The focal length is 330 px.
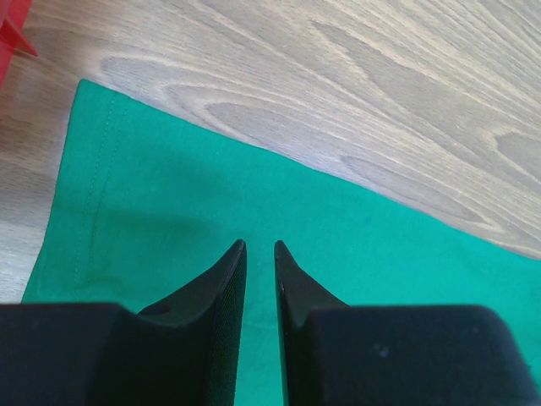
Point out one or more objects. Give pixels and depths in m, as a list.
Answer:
- green cloth (169, 186): 0.184 m

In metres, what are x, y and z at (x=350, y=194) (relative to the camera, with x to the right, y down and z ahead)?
(0.053, -0.008, 0.228)

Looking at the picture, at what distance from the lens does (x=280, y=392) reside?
22.4cm

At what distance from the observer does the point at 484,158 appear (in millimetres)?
278

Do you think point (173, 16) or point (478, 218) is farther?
point (478, 218)

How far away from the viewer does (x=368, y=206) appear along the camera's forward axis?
0.768 feet

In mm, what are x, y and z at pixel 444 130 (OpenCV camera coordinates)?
(135, -60, 258)

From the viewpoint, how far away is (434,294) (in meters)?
0.268

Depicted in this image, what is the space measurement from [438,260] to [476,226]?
51 millimetres

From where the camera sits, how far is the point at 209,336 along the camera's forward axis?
0.213 feet

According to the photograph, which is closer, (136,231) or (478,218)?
(136,231)

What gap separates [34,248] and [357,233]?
0.633ft

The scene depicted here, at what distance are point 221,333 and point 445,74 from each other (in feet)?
0.864

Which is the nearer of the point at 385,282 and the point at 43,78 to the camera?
the point at 43,78

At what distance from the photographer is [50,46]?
159 millimetres

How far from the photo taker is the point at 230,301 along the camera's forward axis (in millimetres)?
91

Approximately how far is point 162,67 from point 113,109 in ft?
0.115

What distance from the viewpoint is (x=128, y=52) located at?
17.2 centimetres
